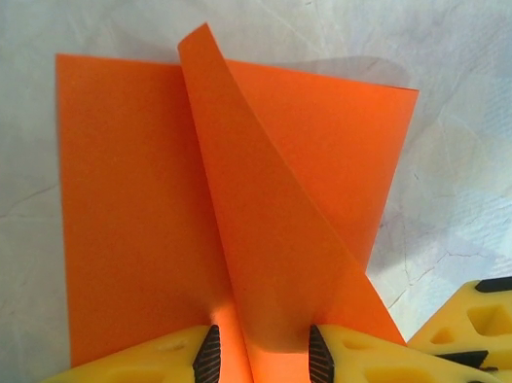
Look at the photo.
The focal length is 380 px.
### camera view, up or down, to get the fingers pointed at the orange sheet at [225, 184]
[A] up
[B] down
A

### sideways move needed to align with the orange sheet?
left 0.7 cm

